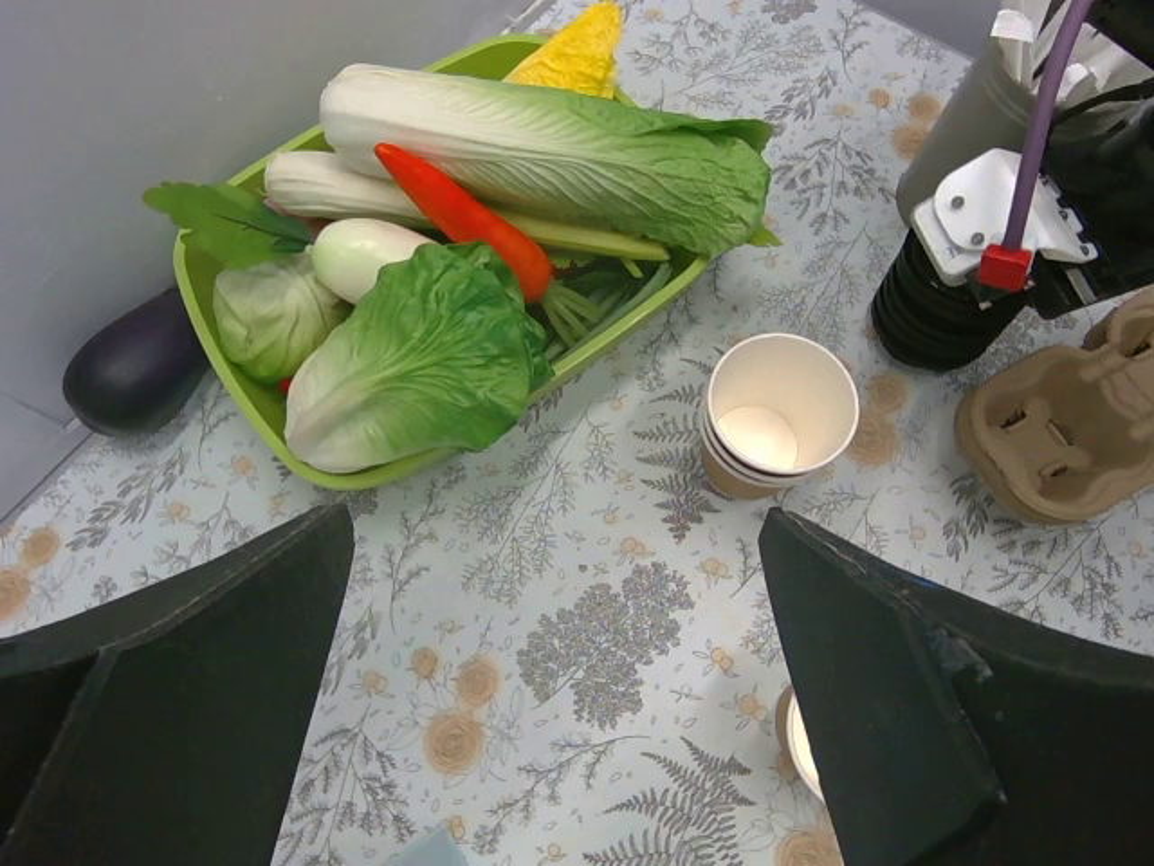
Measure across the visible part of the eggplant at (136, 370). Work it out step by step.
True size ≈ 8.0 cm
Endpoints: (108, 325), (168, 421)
Apparent size = √((168 − 108)² + (421 − 325)²) = 113 px
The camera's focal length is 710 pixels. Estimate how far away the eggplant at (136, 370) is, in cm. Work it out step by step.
Depth = focal length × true size ÷ apparent size = 710 × 8.0 ÷ 113 = 50.3 cm
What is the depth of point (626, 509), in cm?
51.7
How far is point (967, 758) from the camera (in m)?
0.075
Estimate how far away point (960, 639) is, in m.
0.080
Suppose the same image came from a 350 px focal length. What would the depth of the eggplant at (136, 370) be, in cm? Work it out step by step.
Depth = focal length × true size ÷ apparent size = 350 × 8.0 ÷ 113 = 24.8 cm
